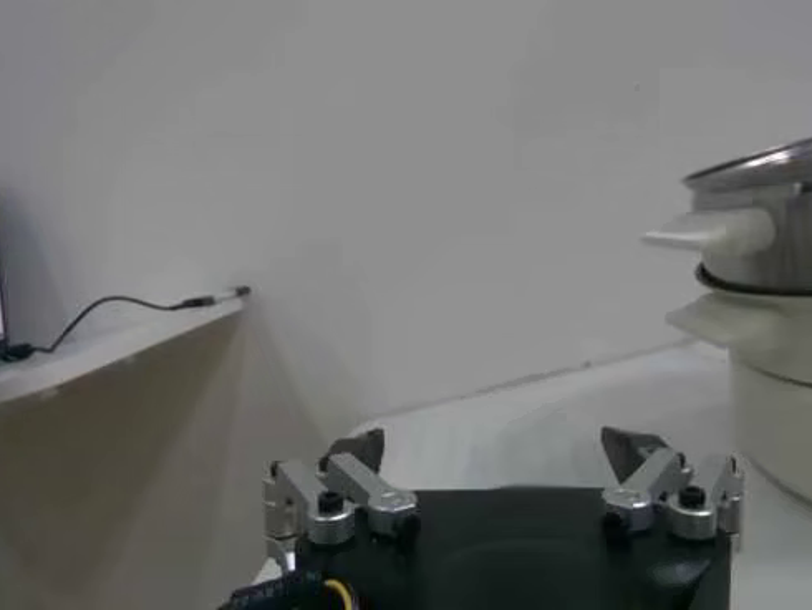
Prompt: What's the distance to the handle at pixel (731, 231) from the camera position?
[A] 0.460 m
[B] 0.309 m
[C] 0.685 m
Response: B

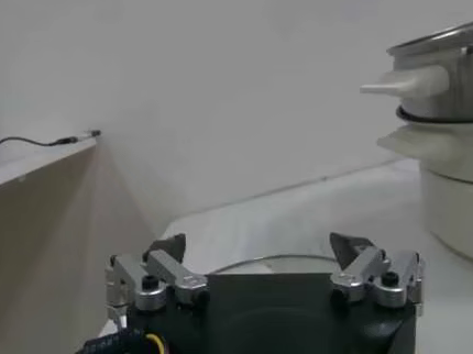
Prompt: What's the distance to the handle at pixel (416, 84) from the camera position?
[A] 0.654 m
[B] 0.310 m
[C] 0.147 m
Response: B

